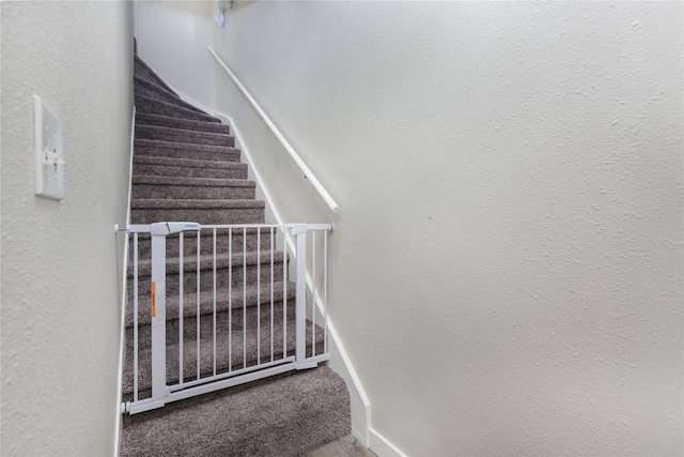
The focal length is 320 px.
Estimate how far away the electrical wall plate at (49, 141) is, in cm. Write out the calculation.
Edges: (41, 98), (42, 196)
Physical size ≈ 12.8 cm
Size in pixels = √((42 − 41)² + (196 − 98)²) = 98 px
Distance = focal length × physical size / size in pixels = 320 × 12.8 / 98 = 41.8 cm
